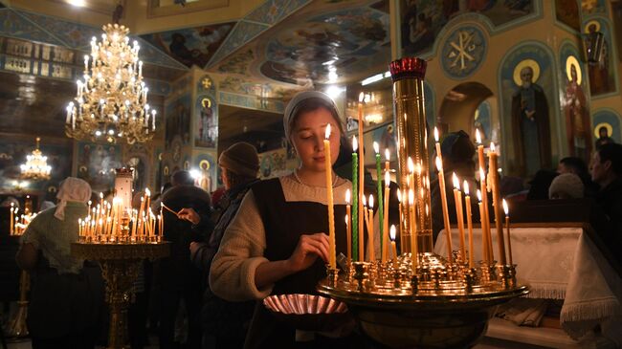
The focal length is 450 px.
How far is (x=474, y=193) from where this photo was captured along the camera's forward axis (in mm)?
2615

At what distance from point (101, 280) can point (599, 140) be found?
11478 millimetres

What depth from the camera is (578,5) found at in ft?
20.4

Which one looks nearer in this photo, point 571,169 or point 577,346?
point 577,346

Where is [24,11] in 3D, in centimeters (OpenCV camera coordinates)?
(-654, -371, 1027)

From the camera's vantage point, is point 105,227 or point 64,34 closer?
point 105,227

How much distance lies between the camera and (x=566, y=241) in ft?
6.12

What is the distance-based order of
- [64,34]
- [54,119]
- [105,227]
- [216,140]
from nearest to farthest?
[105,227]
[64,34]
[216,140]
[54,119]

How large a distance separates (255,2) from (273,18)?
809mm

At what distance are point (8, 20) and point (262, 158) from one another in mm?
10030

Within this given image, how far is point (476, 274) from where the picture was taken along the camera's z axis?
85cm

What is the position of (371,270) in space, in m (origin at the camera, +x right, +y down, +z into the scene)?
(0.12, 0.19, 0.90)

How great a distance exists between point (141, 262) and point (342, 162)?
8.00 ft

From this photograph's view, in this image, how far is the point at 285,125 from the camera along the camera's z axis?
59.2 inches

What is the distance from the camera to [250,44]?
1089 centimetres

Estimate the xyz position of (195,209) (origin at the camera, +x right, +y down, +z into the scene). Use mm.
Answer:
(-920, 282, 3590)

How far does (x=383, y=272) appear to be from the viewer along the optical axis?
34.7 inches

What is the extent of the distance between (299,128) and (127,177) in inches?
108

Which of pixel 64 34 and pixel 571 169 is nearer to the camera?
pixel 571 169

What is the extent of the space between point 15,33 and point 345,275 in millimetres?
11974

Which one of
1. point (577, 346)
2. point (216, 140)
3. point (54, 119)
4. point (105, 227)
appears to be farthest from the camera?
point (54, 119)

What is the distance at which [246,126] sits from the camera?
56.5ft

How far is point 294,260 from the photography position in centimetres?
114
